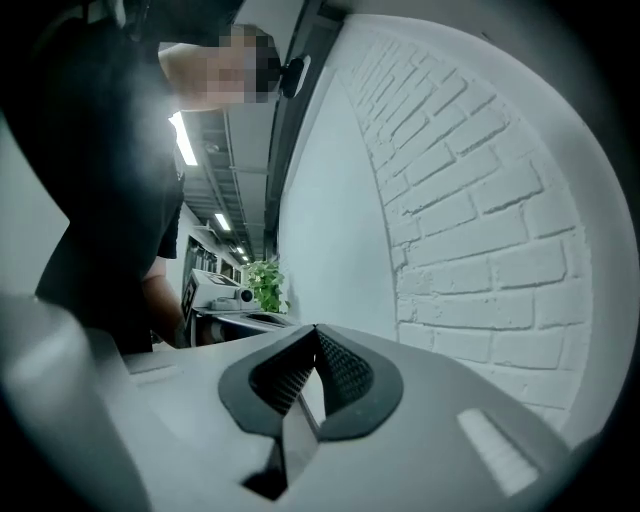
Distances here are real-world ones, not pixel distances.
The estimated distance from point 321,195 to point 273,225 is 340.5 centimetres.
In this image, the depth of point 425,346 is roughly 26.4 centimetres.
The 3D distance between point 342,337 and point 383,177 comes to 44.9 centimetres.
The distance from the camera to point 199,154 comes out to 167.9 centimetres.
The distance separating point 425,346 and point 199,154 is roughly 303.8 centimetres.
